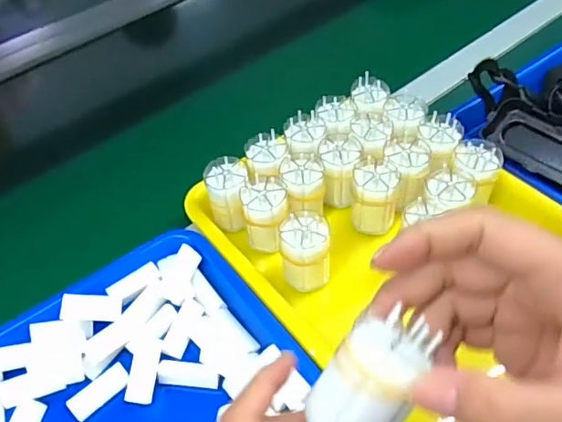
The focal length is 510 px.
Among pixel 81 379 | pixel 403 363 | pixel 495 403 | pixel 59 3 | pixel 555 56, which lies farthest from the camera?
pixel 59 3

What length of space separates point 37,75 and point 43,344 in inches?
51.30

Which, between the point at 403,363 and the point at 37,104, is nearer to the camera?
the point at 403,363

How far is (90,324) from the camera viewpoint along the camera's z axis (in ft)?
1.326

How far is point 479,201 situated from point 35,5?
1120 mm

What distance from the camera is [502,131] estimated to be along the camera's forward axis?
0.492m

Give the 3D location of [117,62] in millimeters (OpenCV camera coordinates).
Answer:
(-524, -474, 1611)

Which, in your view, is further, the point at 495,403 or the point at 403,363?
the point at 403,363

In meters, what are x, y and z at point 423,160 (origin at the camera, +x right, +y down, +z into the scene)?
(0.122, -0.043, 0.438)

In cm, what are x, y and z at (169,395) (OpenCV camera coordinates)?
(-8.6, 14.2, 38.8)

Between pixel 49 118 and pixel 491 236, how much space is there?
159.7 cm

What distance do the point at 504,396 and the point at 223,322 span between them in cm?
25.4

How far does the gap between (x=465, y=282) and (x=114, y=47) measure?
1570 mm

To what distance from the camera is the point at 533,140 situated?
0.478 metres

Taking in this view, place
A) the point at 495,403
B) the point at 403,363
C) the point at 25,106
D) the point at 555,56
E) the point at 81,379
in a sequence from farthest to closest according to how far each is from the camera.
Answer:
the point at 25,106, the point at 555,56, the point at 81,379, the point at 403,363, the point at 495,403

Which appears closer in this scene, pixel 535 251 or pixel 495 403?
pixel 495 403

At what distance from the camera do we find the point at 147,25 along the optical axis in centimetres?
158.0

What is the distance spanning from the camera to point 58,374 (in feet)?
1.253

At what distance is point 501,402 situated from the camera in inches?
7.45

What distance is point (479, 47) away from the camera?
25.88 inches

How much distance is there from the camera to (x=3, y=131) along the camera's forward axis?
4.919ft

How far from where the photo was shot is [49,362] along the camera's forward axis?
385 millimetres

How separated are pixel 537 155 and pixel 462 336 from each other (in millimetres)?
281
